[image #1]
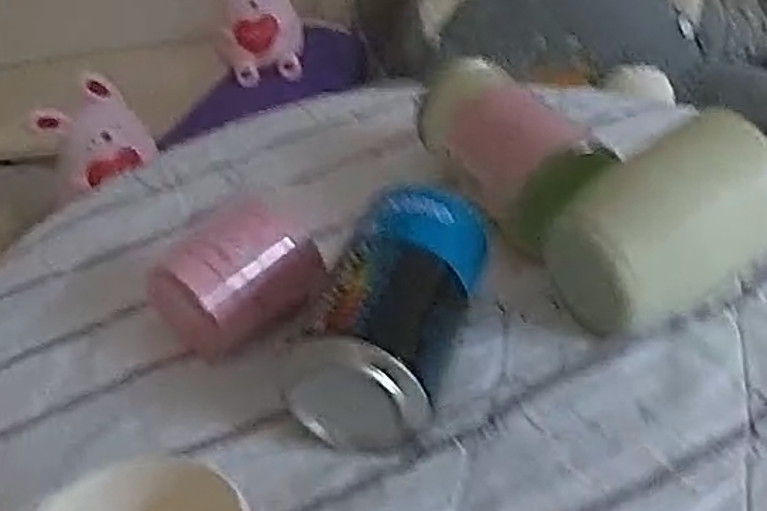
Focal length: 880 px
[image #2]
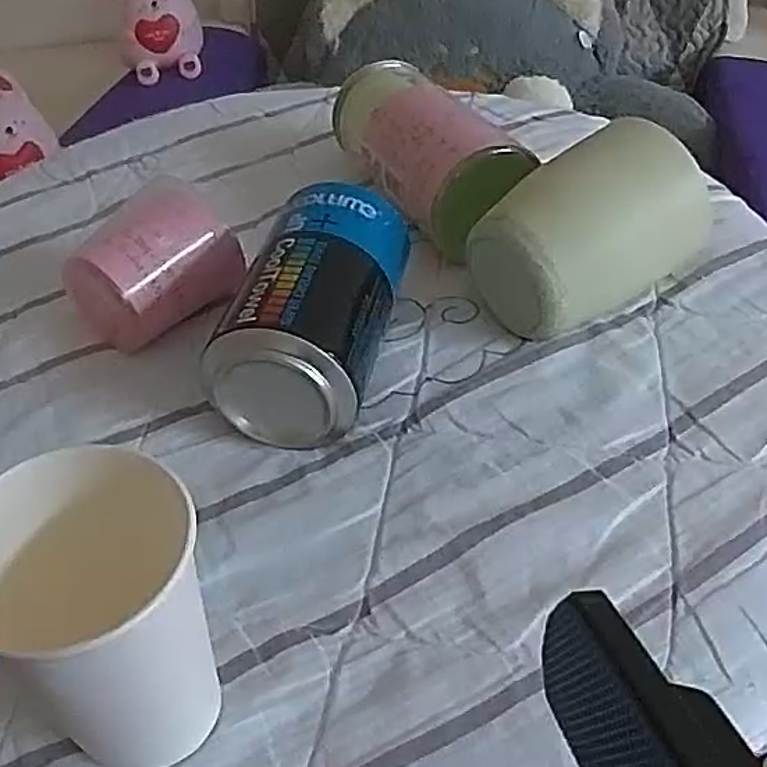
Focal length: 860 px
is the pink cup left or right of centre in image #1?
Left.
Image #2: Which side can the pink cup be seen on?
Left.
